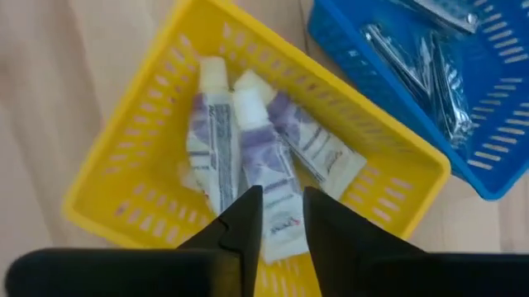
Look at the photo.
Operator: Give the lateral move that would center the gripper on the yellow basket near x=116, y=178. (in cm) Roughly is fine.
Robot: 8 centimetres left
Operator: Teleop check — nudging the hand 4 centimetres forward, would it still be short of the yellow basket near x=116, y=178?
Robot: no
